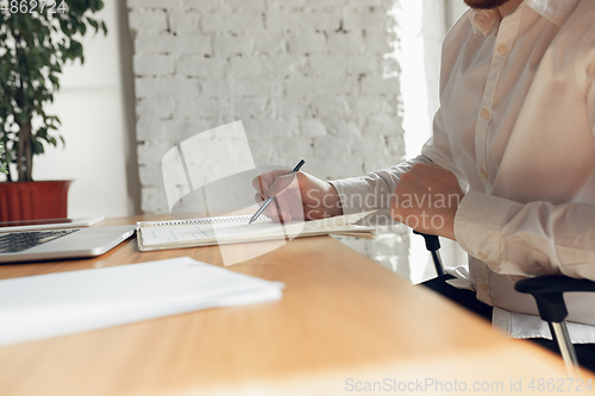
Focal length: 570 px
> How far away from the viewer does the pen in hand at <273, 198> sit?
0.842 metres
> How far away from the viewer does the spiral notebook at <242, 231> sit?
0.725 metres
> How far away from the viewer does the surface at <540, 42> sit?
0.715 metres
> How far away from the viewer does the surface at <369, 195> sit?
0.986 metres
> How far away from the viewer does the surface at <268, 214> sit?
0.865 metres
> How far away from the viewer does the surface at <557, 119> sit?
0.688 metres
